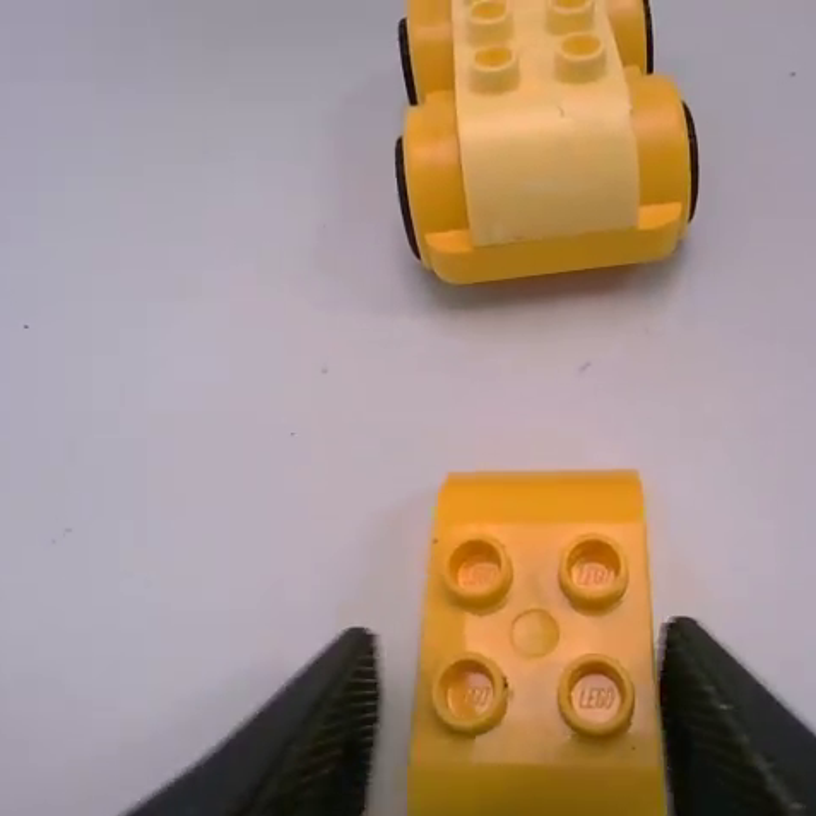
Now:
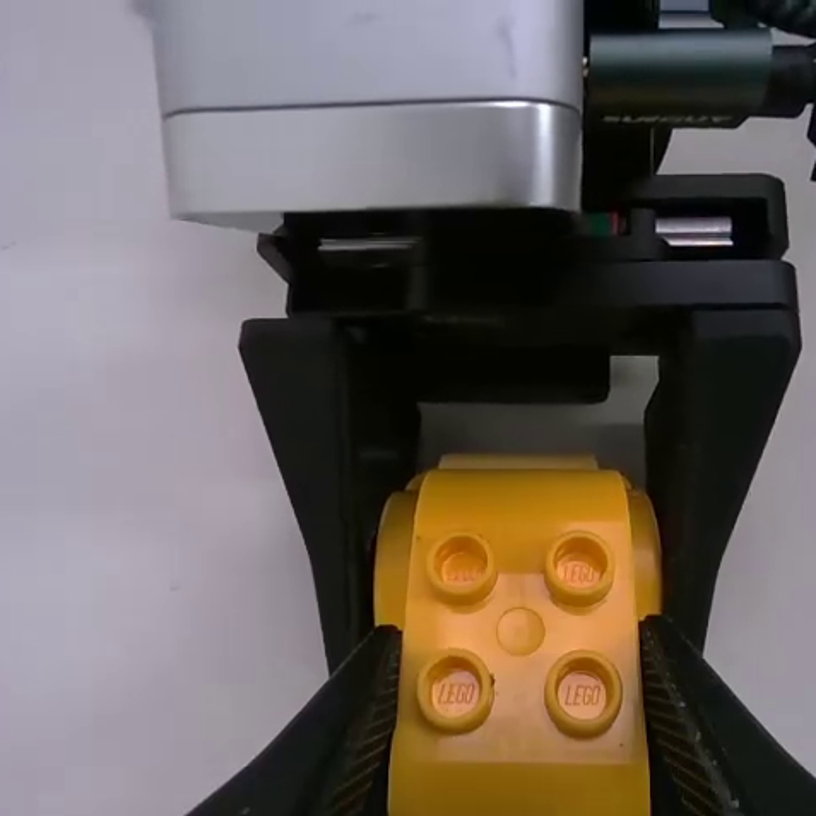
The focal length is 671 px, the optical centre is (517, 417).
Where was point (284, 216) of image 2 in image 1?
moved
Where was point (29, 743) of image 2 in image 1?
[124, 255]
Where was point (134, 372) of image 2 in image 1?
[144, 46]
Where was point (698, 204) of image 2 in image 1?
moved
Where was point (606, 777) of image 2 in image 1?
moved
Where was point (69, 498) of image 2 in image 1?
[112, 126]
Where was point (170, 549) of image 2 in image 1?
[205, 139]
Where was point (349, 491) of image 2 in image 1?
moved
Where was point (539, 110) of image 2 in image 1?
out of view
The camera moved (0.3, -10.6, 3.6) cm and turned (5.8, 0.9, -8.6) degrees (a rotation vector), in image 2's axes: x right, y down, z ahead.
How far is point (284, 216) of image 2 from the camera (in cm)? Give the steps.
Same point in image 1: it moved, so can't triangulate
Depth by eye ~ 8.0 cm
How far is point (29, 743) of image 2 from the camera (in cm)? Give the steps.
Same point in image 1: (124, 255)
Lens distortion: small
With the camera's turn undone = (124, 255) rotated by (-5.8, -0.9, 8.6) degrees = (142, 268)
Parallax in y = 268 - 743 = -475 px
Pixels from centre = 268 - 417 = -149 px
Depth = (focal length * move down - pixels from centre * move ahead) / parallax = (671 * (-10.6) - (-149) * 3.6) / (-475) = (-7112.6 - (-536.4)) / (-475) = -6576.2 / (-475) = 13.8 cm
